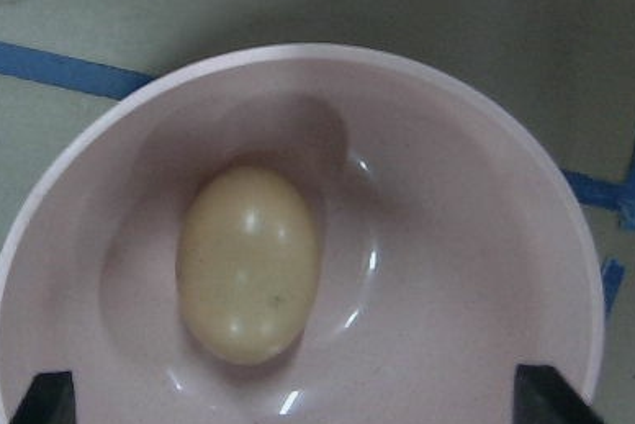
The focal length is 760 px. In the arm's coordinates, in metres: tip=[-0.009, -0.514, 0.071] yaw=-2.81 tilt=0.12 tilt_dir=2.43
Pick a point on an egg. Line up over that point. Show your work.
Egg: at (247, 261)
Going straight down, the gripper lands at: (267, 302)
Gap right in the picture: about -0.006 m
Gap up in the picture: about 0.011 m
Picture right, in the arm's axes = (cos(yaw), sin(yaw)) = (cos(-2.81), sin(-2.81)) = (-0.946, -0.326)
Picture up, in the arm's axes = (-sin(yaw), cos(yaw)) = (0.326, -0.946)
Move = gap right * picture right + gap up * picture up = -0.006 * (-0.946, -0.326) + 0.011 * (0.326, -0.946) = (0.009, -0.008) m
Goal = tip + move = (-0.009, -0.514) + (0.009, -0.008) = (0.000, -0.522) m
Length of the move = sqrt(0.009^2 + (-0.008)^2) = 0.012 m
Lined up before the move (within 0.02 m)? 0.012 < 0.02, so yes
